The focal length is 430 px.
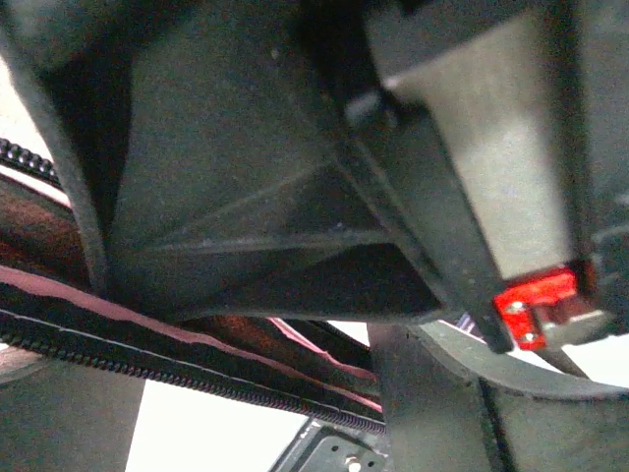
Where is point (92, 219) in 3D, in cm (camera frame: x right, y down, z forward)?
(-3.4, -0.3, 6.3)

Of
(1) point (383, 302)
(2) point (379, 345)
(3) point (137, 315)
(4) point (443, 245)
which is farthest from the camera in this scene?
(2) point (379, 345)

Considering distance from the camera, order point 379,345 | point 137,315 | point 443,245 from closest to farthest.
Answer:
point 443,245 → point 137,315 → point 379,345

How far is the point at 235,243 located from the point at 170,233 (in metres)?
0.014

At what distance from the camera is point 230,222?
0.215ft

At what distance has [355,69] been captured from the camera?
0.031 m

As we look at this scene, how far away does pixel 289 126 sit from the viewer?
0.175 feet

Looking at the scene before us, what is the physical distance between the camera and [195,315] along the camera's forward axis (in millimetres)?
91

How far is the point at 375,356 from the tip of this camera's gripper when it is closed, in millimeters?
44

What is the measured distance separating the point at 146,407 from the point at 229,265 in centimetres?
26.0

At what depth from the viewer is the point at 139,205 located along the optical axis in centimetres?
6.5

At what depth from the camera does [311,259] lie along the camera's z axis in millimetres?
77

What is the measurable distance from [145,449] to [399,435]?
0.258m

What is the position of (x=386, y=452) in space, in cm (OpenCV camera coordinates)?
(6.1, 18.6, 36.6)

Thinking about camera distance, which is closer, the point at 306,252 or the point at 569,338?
the point at 569,338

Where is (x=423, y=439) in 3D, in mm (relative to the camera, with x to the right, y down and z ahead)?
(23, 44, 92)

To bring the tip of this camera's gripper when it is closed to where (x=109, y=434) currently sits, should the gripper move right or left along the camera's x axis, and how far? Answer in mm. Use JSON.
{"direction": "left", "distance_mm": 33}

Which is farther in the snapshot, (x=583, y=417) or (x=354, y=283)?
(x=354, y=283)

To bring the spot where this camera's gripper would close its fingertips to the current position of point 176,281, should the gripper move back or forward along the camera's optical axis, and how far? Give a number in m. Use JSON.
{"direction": "back", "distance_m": 0.065}

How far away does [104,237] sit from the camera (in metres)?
0.069

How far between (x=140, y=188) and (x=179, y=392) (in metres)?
0.269

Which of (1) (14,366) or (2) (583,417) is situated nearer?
(2) (583,417)

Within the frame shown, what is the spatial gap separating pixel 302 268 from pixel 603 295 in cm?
4.7

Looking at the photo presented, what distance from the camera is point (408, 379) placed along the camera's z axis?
0.337ft

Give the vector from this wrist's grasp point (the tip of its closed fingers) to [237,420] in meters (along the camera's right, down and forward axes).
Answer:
(-0.040, 0.120, 0.166)

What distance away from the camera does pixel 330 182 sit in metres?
0.058

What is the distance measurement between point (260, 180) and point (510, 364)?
0.058m
